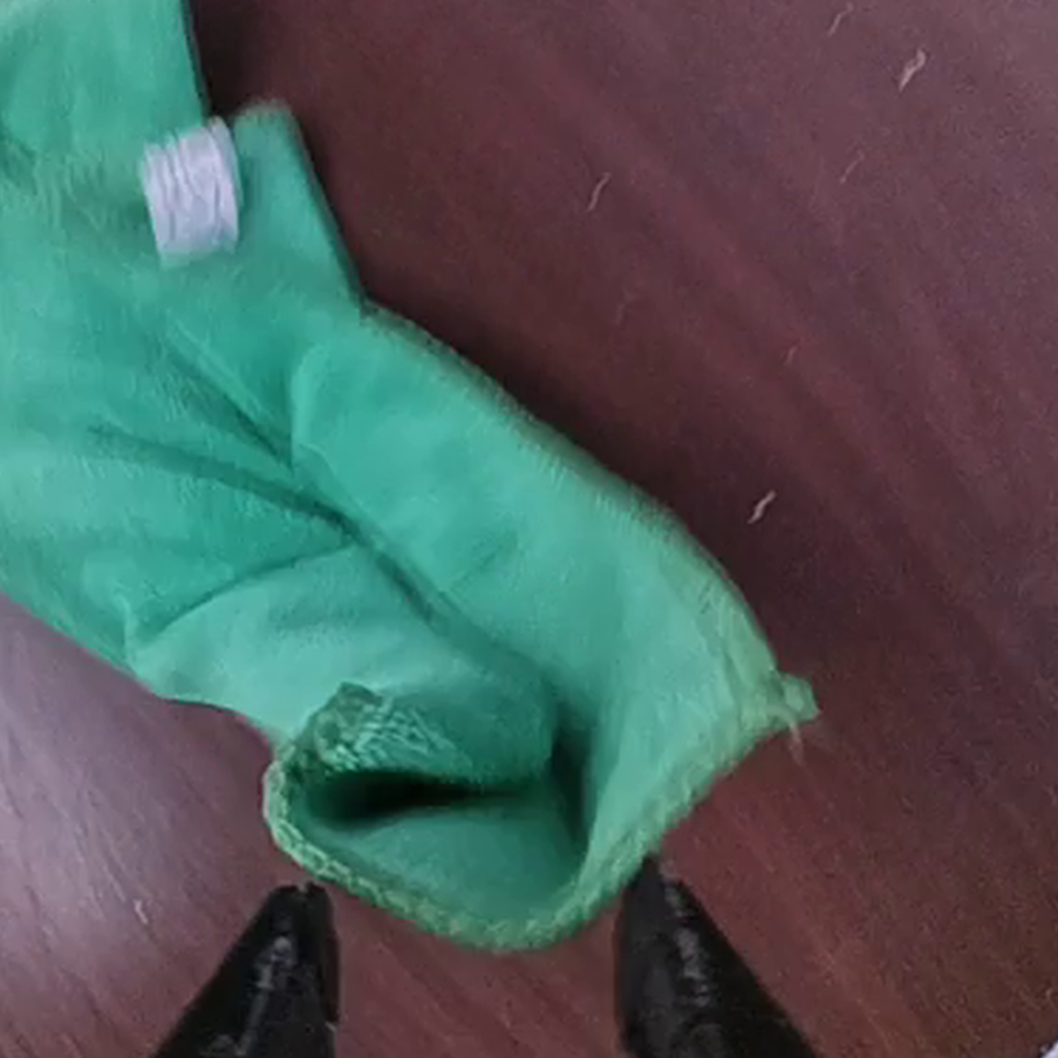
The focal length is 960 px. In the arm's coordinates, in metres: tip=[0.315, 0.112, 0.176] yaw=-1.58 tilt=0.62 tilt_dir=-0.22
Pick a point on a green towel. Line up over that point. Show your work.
Green towel: pixel (244, 485)
Where the gripper would land: (388, 728)
Offset right in the picture ≈ -0.038 m
Offset up in the picture ≈ 0.067 m
Picture right, in the arm's axes = (cos(yaw), sin(yaw)) = (cos(-1.58), sin(-1.58)) = (-0.009, -1.000)
Picture up, in the arm's axes = (-sin(yaw), cos(yaw)) = (1.000, -0.009)
Move = offset right · picture right + offset up · picture up = -0.038 · (-0.009, -1.000) + 0.067 · (1.000, -0.009) = (0.067, 0.037) m
Goal = tip + move = (0.315, 0.112) + (0.067, 0.037) = (0.382, 0.149) m
Distance to move = √(0.067² + 0.037²) = 0.077 m
Lined up already (within 0.02 m)? 0.077 ≥ 0.02, so no
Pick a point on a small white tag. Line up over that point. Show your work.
Small white tag: pixel (188, 173)
Where the gripper would land: (388, 728)
Offset right in the picture ≈ -0.056 m
Offset up in the picture ≈ 0.150 m
Picture right, in the arm's axes = (cos(yaw), sin(yaw)) = (cos(-1.58), sin(-1.58)) = (-0.009, -1.000)
Picture up, in the arm's axes = (-sin(yaw), cos(yaw)) = (1.000, -0.009)
Move = offset right · picture right + offset up · picture up = -0.056 · (-0.009, -1.000) + 0.150 · (1.000, -0.009) = (0.151, 0.055) m
Goal = tip + move = (0.315, 0.112) + (0.151, 0.055) = (0.466, 0.167) m
Distance to move = √(0.151² + 0.055²) = 0.161 m
Lined up already (within 0.02 m)? 0.161 ≥ 0.02, so no
